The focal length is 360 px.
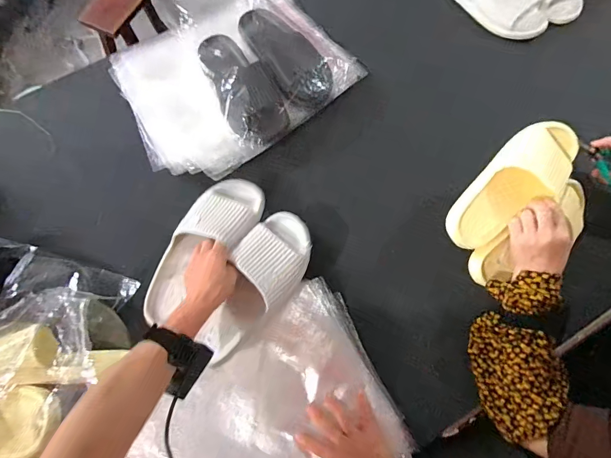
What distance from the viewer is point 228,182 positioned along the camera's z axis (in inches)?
23.87

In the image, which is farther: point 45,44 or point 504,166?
point 45,44

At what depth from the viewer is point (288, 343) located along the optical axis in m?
0.590

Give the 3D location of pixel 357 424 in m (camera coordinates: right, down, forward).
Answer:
(0.080, 0.301, 0.555)

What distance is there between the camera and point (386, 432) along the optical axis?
1.797 feet

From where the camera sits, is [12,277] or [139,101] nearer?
[12,277]

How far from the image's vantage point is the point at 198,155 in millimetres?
675

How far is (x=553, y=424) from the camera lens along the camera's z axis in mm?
490

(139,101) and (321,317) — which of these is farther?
(139,101)

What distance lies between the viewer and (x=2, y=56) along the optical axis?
182.6 centimetres

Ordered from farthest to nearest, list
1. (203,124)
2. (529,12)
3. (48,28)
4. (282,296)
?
(48,28)
(529,12)
(203,124)
(282,296)

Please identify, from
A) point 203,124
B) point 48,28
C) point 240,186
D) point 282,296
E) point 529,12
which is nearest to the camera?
point 282,296

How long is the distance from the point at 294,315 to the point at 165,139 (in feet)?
1.364

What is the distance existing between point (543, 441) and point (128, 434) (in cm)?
52.7

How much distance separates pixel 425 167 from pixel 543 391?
60.6 cm

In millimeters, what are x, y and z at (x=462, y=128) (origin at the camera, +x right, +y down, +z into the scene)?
(399, -257, 920)

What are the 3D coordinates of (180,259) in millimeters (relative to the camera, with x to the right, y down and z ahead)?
(-203, 50, 587)

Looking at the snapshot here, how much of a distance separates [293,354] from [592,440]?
416 millimetres

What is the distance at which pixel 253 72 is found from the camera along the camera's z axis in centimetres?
67.1

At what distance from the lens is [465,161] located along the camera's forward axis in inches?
36.90

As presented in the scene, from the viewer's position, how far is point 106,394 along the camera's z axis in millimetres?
343

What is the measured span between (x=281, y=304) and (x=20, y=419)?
14.71 inches

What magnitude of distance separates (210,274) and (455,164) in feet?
2.402
